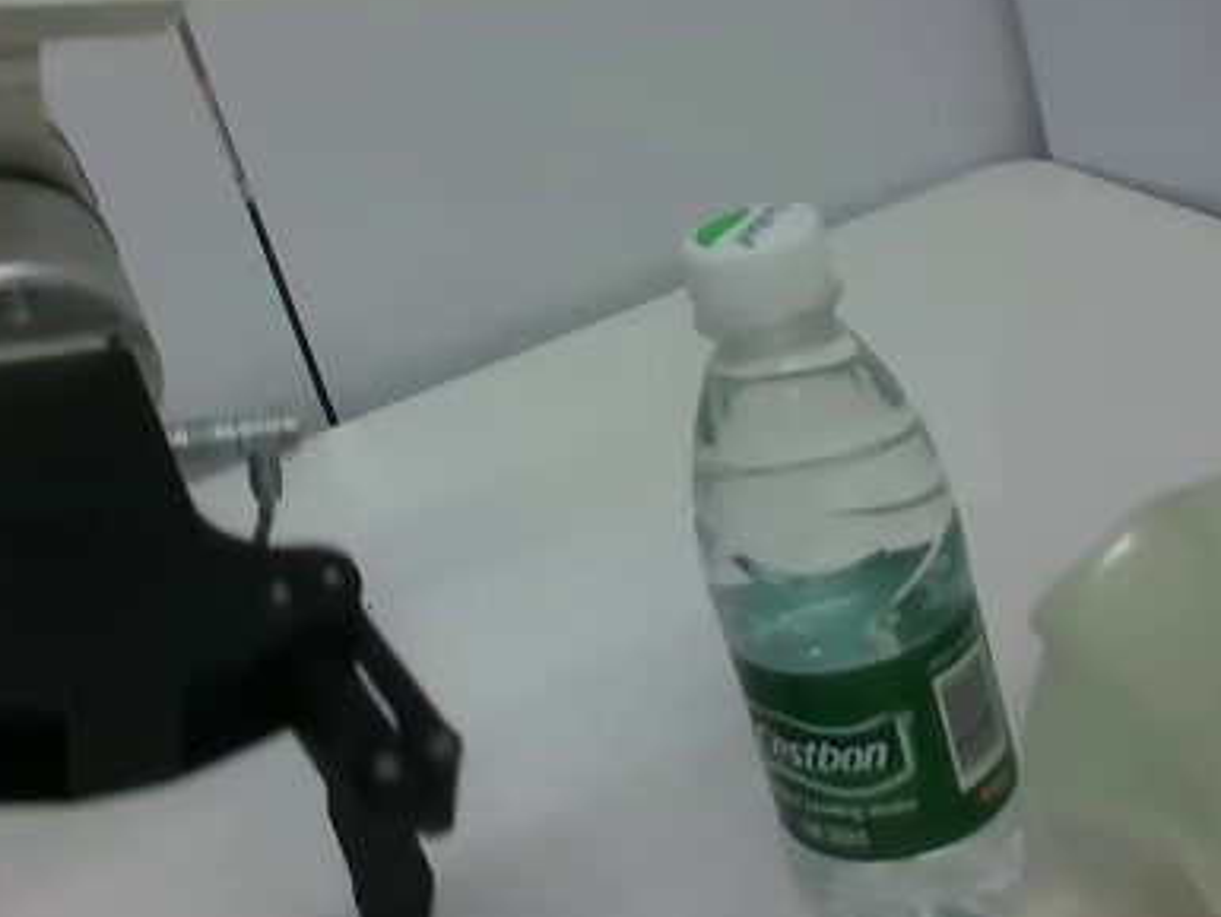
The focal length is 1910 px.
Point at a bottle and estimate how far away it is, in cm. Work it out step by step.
Pixel: (857, 610)
Edge pixels: (716, 612), (966, 540)
Apparent size = √((966 - 716)² + (612 - 540)²) = 260 px
Actual size ≈ 5.8 cm
Depth = focal length × actual size / apparent size = 1910 × 5.8 / 260 = 42.6 cm
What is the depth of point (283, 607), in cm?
35.6
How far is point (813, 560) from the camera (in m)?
0.418
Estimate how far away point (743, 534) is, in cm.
42.3
